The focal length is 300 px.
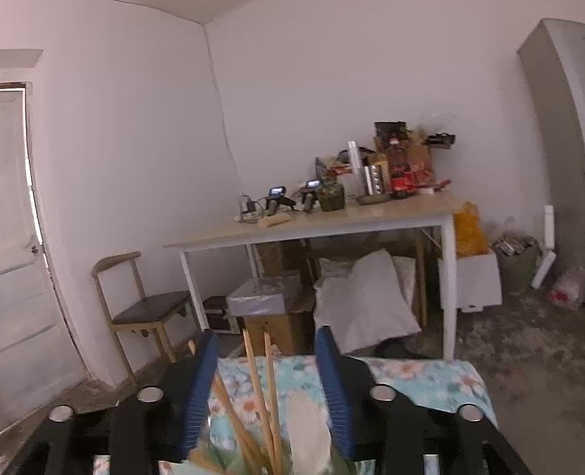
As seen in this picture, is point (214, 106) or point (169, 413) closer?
point (169, 413)

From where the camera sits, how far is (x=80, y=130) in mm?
1360

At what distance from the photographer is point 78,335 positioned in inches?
52.43

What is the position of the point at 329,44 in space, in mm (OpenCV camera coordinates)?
(303, -1475, 1949)

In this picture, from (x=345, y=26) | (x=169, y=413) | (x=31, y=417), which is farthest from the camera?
(x=345, y=26)

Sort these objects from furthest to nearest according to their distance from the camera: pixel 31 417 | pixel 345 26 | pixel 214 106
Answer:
pixel 214 106 → pixel 345 26 → pixel 31 417

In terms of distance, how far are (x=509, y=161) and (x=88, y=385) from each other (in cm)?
300.1

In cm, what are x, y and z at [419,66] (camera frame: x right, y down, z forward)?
(89.0, -119.2, 171.2)

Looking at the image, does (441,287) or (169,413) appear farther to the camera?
(441,287)

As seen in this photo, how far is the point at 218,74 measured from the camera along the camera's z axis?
2.435m

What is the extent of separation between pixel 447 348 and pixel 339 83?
187.3 centimetres

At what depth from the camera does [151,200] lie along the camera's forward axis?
5.838ft

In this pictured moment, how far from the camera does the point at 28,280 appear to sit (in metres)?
1.188

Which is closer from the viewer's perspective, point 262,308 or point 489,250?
point 262,308

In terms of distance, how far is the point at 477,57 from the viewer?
1504 mm

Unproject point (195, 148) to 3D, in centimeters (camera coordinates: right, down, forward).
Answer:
(-74.2, -70.8, 219.1)

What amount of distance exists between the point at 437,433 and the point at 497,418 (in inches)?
42.98

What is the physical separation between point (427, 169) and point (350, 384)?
68.73 inches

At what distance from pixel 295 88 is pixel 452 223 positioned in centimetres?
180.8

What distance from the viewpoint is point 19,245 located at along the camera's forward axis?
1156 mm

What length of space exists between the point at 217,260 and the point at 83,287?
1084 millimetres

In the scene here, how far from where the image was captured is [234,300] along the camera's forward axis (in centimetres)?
134.7

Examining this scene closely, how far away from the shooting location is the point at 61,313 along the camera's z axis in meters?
1.337
